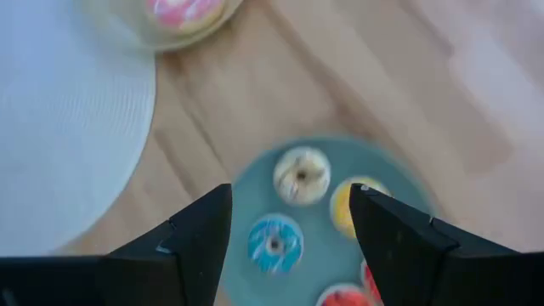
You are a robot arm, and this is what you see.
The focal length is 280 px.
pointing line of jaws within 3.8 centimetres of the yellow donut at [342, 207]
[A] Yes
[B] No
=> [B] No
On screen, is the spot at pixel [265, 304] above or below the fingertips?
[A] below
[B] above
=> [A] below
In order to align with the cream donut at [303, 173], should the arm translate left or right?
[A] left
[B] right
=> [B] right
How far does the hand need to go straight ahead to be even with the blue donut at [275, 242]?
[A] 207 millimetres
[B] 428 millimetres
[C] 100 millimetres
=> [C] 100 millimetres
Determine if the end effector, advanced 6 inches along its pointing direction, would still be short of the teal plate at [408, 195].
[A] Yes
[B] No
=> [B] No
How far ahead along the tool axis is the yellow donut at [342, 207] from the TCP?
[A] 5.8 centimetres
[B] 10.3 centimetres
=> [B] 10.3 centimetres
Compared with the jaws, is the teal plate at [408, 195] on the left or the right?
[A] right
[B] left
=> [A] right
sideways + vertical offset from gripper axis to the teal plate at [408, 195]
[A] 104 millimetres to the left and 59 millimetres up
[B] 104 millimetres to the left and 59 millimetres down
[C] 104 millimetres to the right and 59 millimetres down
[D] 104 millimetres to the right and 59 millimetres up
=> [C] 104 millimetres to the right and 59 millimetres down
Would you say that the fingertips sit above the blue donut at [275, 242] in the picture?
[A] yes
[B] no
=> [A] yes
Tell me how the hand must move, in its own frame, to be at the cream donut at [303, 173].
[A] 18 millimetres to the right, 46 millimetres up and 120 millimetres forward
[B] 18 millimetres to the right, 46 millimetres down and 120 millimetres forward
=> [B] 18 millimetres to the right, 46 millimetres down and 120 millimetres forward
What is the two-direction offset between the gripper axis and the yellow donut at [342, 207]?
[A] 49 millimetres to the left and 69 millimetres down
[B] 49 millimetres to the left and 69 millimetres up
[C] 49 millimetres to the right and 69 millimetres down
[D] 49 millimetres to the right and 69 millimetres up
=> [C] 49 millimetres to the right and 69 millimetres down
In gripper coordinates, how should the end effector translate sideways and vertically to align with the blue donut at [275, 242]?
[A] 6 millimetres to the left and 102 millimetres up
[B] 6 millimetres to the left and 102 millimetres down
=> [B] 6 millimetres to the left and 102 millimetres down
